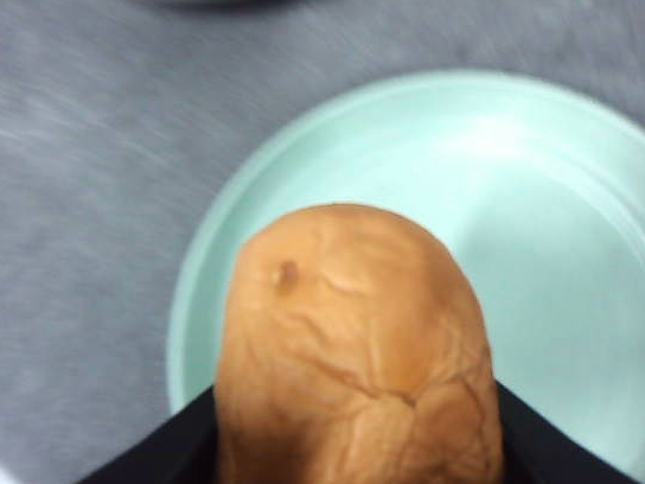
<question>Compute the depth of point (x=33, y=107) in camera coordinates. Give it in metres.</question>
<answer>0.275m</answer>
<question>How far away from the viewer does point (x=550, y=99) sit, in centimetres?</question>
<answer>20.0cm</answer>
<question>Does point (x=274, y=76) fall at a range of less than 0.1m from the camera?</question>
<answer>no</answer>
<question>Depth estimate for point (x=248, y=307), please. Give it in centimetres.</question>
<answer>9.3cm</answer>
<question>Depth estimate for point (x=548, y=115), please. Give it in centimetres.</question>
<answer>20.2cm</answer>
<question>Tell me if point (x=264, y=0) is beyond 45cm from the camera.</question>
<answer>no</answer>
